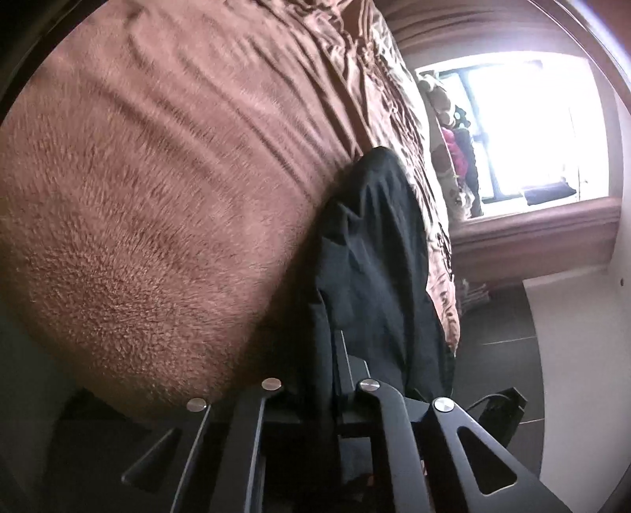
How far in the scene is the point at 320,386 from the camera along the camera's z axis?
8.5 centimetres

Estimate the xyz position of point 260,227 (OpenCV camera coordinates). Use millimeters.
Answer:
(-30, -24, 125)

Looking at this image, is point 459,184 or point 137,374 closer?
point 137,374

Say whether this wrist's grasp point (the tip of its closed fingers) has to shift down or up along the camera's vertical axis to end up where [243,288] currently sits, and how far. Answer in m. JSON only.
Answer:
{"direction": "up", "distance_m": 0.028}

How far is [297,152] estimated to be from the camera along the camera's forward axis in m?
0.163

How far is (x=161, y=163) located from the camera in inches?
3.08

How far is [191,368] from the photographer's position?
8.2cm

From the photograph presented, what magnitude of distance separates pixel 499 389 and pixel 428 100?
202.9 centimetres

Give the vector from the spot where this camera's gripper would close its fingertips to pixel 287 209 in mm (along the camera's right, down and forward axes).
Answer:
(-18, -74, 15)

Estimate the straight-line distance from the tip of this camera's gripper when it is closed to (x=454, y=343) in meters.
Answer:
0.877

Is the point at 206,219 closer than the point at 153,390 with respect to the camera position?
No

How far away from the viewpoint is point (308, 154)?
0.176 m

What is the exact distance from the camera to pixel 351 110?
0.282 metres

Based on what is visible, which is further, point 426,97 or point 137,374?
point 426,97

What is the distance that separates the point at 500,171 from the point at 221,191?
2780 mm

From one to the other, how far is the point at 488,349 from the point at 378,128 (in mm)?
1888

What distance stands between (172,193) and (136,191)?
17 mm

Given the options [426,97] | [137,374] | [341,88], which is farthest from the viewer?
[426,97]

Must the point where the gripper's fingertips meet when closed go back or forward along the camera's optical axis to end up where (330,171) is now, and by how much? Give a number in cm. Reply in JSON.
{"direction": "forward", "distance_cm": 7.2}

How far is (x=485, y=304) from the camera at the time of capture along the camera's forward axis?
1.773 meters

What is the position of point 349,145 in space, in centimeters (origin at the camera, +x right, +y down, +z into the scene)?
(3.8, -14.6, 24.8)

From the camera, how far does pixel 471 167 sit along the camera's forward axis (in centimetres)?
144.7

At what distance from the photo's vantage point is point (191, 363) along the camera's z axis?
0.270ft

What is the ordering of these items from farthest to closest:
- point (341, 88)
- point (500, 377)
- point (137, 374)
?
point (500, 377) > point (341, 88) > point (137, 374)

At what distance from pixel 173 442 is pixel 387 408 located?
0.065 meters

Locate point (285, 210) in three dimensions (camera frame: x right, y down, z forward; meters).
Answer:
(-0.019, -0.038, 0.145)

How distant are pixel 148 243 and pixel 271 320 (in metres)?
0.072
